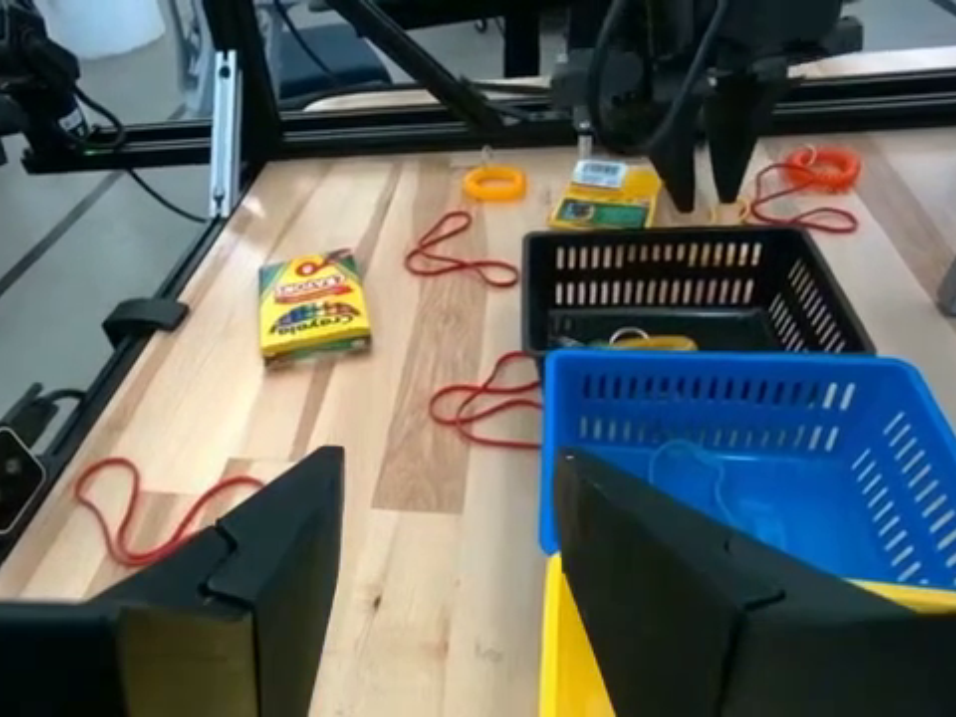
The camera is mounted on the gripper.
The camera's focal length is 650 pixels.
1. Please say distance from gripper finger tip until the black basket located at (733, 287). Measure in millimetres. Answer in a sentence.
Distance from the claw tips to the black basket located at (733, 287) is estimated at 343 millimetres.
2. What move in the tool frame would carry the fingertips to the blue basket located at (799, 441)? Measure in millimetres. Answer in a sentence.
The hand-frame displacement from the fingertips to the blue basket located at (799, 441) is 185 millimetres to the right, 87 millimetres down and 177 millimetres forward.
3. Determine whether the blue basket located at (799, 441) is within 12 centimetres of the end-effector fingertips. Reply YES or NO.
NO
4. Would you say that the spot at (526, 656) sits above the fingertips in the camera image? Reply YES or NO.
NO.
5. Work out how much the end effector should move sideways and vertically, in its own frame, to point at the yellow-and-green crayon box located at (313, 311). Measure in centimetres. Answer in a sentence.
Aligning the claw with the yellow-and-green crayon box located at (313, 311) in the gripper frame takes 6.0 centimetres to the left and 6.7 centimetres down.
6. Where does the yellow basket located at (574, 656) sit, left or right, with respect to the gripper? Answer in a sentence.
The yellow basket located at (574, 656) lies to the gripper's right.
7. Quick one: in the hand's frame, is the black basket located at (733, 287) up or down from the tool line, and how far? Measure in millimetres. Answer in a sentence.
For the arm to point straight at the black basket located at (733, 287), its up/down shift in gripper coordinates is 38 millimetres down.
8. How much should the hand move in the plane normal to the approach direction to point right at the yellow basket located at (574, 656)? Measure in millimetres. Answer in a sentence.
To line the gripper up with the yellow basket located at (574, 656) in its own frame, it should move 54 millimetres to the right and 119 millimetres down.
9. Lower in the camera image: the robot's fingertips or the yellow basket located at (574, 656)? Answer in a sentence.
The yellow basket located at (574, 656) is lower in the camera image.
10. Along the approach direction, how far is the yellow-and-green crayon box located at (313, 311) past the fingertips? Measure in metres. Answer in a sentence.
The along-axis distance from the fingertips to the yellow-and-green crayon box located at (313, 311) works out to 0.325 metres.
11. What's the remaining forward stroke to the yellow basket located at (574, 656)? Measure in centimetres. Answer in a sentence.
The remaining forward travel before the fingers are even with the yellow basket located at (574, 656) is 7.8 centimetres.
